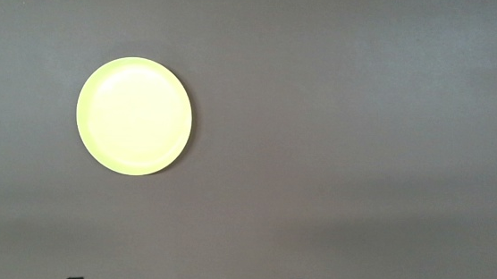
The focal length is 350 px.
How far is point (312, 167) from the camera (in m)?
0.56
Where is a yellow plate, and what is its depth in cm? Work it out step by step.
Location: (133, 105)
Edge pixels: (134, 57), (134, 174)
Apparent size = 174 - 57 = 117 px
Real size ~ 18.6 cm
Depth = focal length * real size / apparent size = 350 * 18.6 / 117 = 55.6 cm
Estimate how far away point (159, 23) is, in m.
0.54
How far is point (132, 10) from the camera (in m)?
0.54
